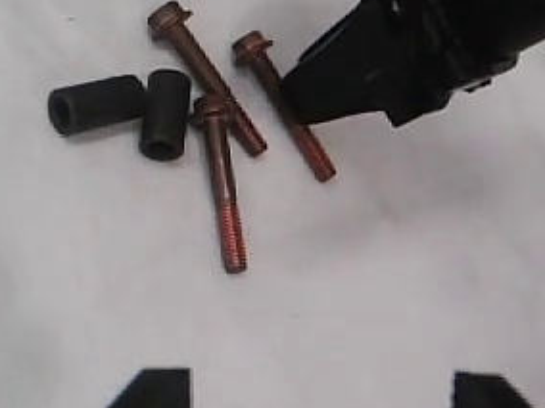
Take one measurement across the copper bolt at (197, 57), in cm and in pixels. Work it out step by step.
True size ~ 7.0 cm
Edge pixels: (159, 10), (263, 138)
Size in pixels = sqrt((263 - 159)**2 + (138 - 10)**2) = 165 px
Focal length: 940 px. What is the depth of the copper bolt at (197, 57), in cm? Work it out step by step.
Depth = focal length * true size / size in pixels = 940 * 7.0 / 165 = 39.9 cm
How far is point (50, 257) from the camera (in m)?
0.33
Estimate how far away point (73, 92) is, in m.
0.35
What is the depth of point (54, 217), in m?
0.34
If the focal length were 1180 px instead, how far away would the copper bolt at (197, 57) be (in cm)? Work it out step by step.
Depth = focal length * true size / size in pixels = 1180 * 7.0 / 165 = 50.1 cm
